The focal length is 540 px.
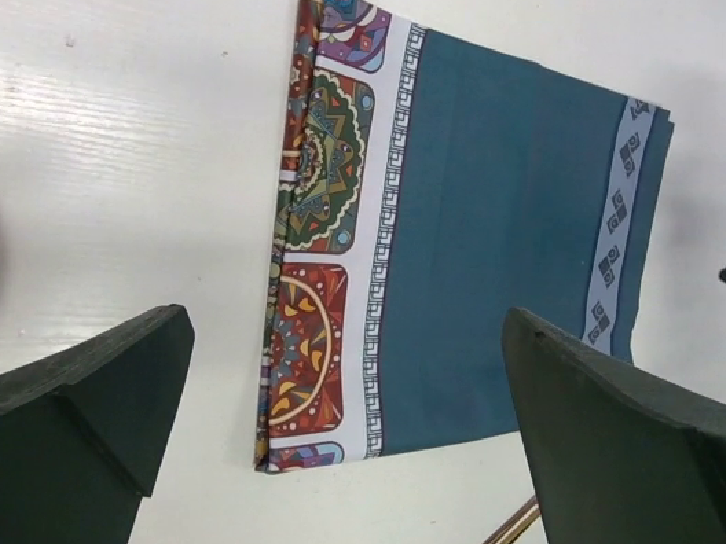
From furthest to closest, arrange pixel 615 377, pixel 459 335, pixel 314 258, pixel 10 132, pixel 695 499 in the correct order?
pixel 459 335 > pixel 314 258 > pixel 10 132 > pixel 615 377 > pixel 695 499

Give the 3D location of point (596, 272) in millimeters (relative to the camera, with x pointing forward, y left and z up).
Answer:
(491, -213, 0)

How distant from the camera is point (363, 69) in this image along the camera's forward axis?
1.060 feet

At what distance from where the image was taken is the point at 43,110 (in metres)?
0.24

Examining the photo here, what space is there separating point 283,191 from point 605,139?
30.5 centimetres

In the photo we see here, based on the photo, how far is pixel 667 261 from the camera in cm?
54.6

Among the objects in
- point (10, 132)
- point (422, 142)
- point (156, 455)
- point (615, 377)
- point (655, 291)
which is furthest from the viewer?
point (655, 291)

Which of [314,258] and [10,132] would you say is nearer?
[10,132]

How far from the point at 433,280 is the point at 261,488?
0.595ft

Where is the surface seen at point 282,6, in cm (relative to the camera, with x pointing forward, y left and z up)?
(29.4, 4.6, 15.0)

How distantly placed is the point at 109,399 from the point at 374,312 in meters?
0.27

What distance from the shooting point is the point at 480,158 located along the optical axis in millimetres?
389

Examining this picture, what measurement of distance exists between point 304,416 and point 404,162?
0.18m

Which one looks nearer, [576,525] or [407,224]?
[576,525]

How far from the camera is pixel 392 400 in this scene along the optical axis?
380 millimetres

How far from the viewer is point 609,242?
0.49 metres

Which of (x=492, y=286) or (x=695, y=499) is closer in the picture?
(x=695, y=499)

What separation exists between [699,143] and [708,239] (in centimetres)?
11.0

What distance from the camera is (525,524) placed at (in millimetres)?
507

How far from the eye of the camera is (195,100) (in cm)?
27.9

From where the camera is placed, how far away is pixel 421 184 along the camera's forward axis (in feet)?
1.21

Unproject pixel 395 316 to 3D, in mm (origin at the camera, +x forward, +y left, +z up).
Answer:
(376, -22, -30)

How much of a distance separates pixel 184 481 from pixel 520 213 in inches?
11.99
